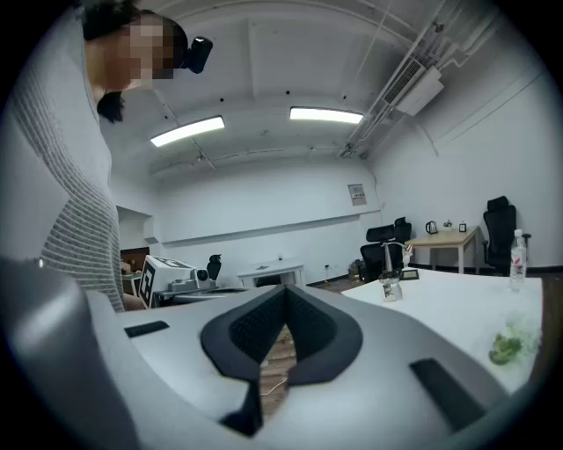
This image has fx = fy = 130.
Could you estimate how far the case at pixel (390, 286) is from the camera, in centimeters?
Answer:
Around 59.4cm.
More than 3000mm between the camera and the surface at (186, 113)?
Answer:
no
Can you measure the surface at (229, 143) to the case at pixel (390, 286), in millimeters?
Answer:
It's about 3227mm.
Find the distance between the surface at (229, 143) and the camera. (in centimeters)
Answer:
Looks like 243.4cm.
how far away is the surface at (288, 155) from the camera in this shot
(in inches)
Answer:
Maybe 117.7in.
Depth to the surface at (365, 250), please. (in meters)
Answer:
Depth: 1.343m.
